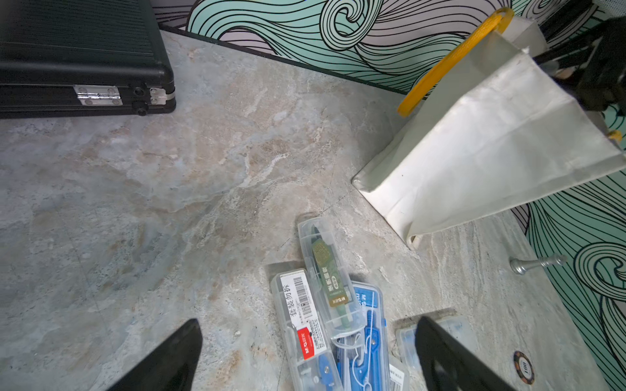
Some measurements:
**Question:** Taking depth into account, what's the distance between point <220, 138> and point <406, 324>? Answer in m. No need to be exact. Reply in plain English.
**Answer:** The distance is about 0.35 m.

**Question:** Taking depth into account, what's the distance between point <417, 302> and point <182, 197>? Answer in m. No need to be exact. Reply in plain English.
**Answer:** The distance is about 0.34 m.

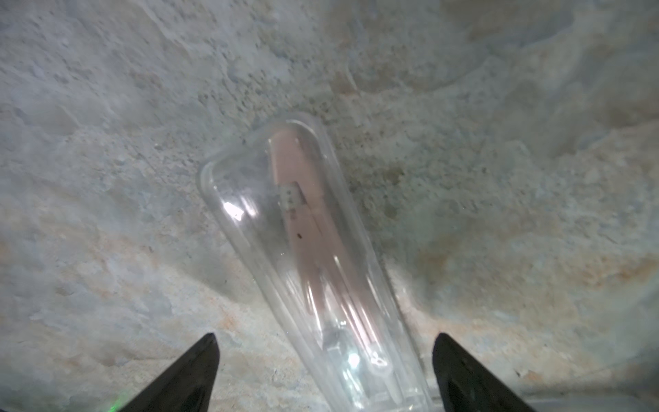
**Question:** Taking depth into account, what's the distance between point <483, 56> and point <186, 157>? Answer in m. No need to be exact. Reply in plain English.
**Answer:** The distance is about 0.11 m.

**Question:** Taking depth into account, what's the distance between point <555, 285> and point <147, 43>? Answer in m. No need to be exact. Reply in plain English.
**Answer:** The distance is about 0.18 m.

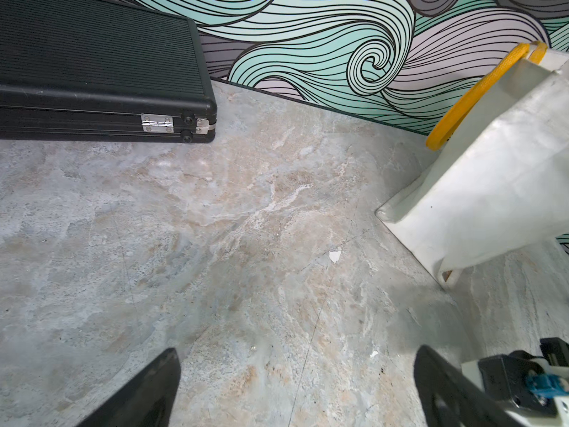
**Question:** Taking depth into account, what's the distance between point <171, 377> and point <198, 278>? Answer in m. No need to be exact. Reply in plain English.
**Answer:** The distance is about 0.17 m.

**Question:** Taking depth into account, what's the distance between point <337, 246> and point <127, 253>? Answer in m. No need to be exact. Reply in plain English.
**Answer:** The distance is about 0.24 m.

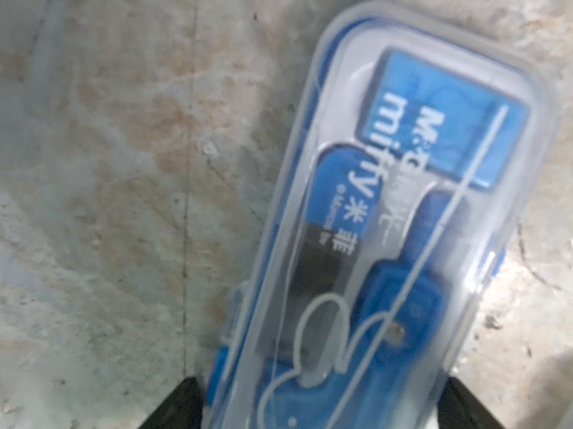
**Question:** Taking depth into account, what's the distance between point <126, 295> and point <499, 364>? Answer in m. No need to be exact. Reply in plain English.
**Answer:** The distance is about 0.10 m.

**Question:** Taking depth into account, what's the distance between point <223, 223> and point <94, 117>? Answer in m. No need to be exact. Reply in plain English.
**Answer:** The distance is about 0.04 m.

